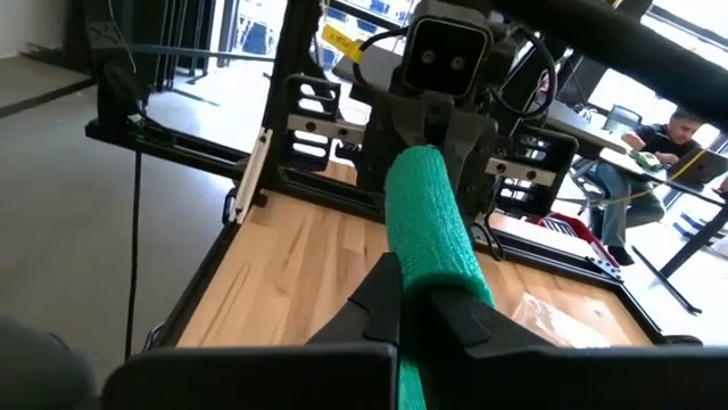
<question>What is the depth value of pixel (80, 83)?</question>
<answer>2179 millimeters.</answer>
<question>What is the depth value of pixel (100, 75)?</question>
<answer>513 millimeters.</answer>
<question>What is the depth value of pixel (636, 227)?</question>
<answer>3095 millimeters.</answer>
<question>What is the depth value of pixel (329, 116)?</question>
<answer>225 millimeters.</answer>
<question>What is the depth value of pixel (579, 216)?</question>
<answer>3113 millimeters.</answer>
<question>What is the depth value of pixel (437, 369)?</question>
<answer>72 millimeters.</answer>
<question>Compute the norm of the vector from pixel (269, 334) to pixel (579, 216).</question>
<answer>3308 millimeters.</answer>
